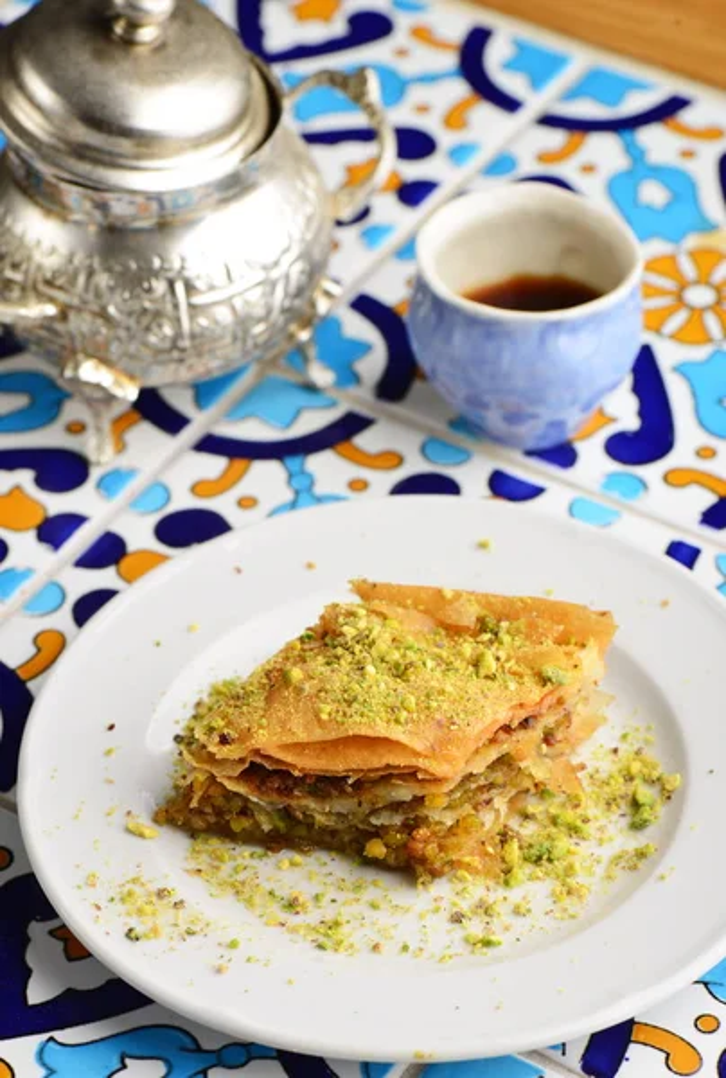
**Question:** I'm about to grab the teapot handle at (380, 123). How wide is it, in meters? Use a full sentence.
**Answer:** The real width of the teapot handle at (380, 123) is roughly 0.032 m.

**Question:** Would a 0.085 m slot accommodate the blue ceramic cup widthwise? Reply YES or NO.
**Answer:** YES

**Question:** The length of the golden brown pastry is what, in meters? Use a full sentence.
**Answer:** The longest visible dimension of the golden brown pastry is 0.116 m.

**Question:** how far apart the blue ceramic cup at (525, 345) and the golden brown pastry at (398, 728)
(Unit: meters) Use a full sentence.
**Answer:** The straight-line distance between the blue ceramic cup at (525, 345) and the golden brown pastry at (398, 728) is 0.152 m.

